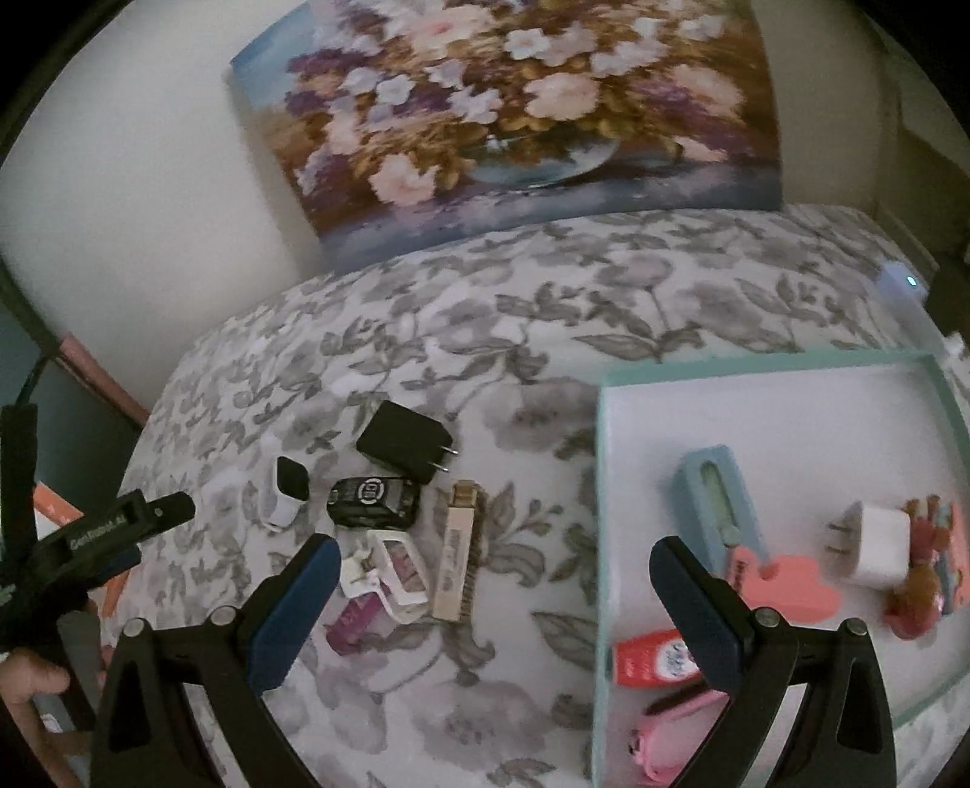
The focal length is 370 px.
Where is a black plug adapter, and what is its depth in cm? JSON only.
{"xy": [404, 447], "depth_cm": 22.9}
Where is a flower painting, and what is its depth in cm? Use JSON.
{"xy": [516, 115], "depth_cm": 28.0}
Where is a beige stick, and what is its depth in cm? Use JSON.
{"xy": [455, 548], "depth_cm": 19.1}
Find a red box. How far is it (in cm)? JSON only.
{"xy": [648, 657], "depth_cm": 13.0}
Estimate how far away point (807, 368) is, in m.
0.171
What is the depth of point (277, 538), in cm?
25.6
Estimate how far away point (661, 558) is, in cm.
9.3
